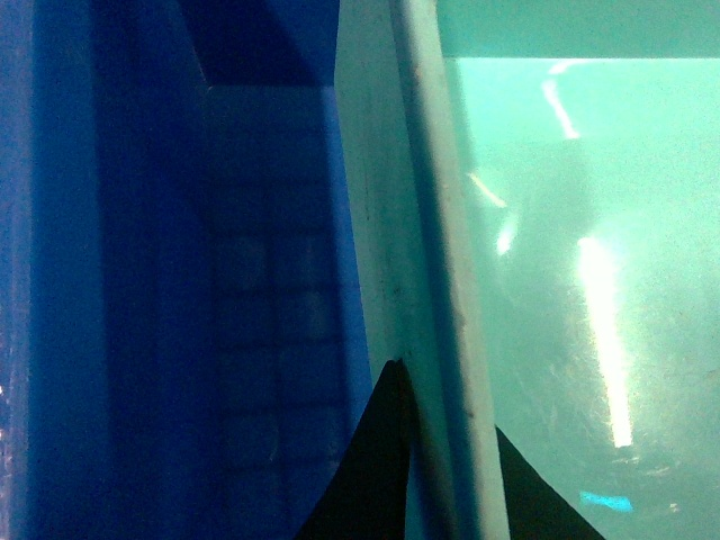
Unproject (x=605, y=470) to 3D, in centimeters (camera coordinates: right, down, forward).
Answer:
(7.7, 6.2, 14.9)

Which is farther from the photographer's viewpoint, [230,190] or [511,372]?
[230,190]

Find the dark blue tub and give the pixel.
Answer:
[113,281]

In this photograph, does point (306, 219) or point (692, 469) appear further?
point (306, 219)

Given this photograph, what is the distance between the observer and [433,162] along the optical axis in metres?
0.061

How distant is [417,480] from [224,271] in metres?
0.171

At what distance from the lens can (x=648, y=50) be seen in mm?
179

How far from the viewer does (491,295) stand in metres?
0.158

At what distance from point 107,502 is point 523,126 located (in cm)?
17.0

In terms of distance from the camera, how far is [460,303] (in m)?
0.063

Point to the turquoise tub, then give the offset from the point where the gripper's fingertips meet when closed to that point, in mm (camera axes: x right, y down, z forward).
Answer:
[561, 225], offset (60, -43, 65)

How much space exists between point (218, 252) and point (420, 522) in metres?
0.179

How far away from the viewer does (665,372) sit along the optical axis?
0.162 metres

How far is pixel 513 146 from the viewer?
0.166 metres

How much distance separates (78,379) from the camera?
0.316 ft

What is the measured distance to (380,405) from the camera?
0.267 feet

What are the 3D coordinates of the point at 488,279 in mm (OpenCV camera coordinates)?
(41, 0, 159)

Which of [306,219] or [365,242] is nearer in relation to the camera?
[365,242]

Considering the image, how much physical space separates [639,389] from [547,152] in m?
0.090
